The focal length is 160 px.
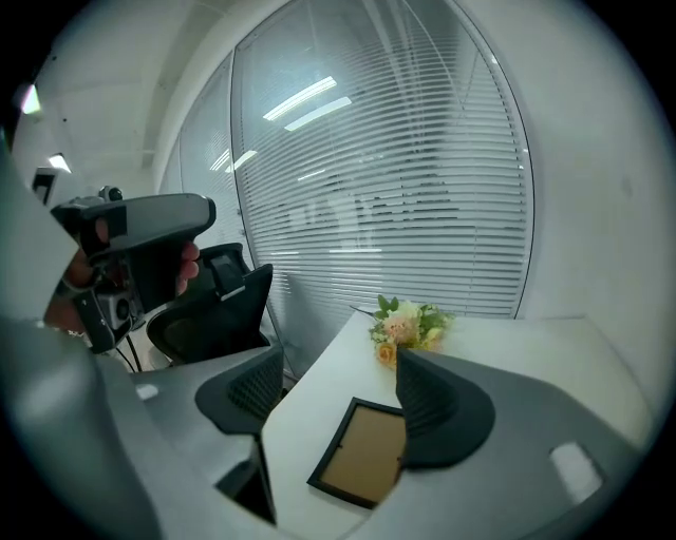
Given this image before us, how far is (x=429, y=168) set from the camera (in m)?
0.357

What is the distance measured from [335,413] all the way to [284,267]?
2.032ft

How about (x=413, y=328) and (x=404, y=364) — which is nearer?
(x=404, y=364)

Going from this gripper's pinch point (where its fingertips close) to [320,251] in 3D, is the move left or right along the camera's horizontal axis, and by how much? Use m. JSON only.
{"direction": "left", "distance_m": 0.058}

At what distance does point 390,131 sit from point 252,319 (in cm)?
91.6

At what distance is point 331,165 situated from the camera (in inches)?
18.67

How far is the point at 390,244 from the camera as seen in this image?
1.559 ft

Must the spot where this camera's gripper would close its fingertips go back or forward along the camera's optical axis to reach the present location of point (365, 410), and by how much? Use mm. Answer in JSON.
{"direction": "forward", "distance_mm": 110}

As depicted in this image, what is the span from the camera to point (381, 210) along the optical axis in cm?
45.3

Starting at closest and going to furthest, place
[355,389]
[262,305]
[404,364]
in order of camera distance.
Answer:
1. [404,364]
2. [355,389]
3. [262,305]

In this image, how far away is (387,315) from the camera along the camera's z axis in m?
0.372

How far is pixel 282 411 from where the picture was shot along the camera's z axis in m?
0.225

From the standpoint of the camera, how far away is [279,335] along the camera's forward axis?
96.0cm

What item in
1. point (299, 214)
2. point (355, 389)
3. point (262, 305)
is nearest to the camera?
point (355, 389)

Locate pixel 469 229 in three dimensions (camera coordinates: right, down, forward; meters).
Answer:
(0.358, -0.107, 0.354)

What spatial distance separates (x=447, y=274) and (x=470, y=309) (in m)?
0.138

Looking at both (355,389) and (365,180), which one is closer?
(355,389)

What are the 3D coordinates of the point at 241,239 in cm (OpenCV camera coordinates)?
(-53.8, -16.1, 80.5)

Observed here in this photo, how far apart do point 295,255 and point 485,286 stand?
691 millimetres

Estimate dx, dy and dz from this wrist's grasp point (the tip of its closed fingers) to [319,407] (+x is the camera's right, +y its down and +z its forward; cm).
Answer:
(-2.6, 20.0, 12.7)

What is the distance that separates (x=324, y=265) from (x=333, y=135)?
462 millimetres

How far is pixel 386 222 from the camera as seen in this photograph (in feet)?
1.510

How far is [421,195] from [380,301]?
311mm

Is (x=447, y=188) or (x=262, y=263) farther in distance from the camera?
(x=262, y=263)

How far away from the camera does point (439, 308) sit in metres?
0.444

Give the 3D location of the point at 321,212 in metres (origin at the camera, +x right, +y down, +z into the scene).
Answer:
(-0.057, -0.201, 0.548)

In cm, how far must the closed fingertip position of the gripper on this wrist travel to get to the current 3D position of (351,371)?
26.2
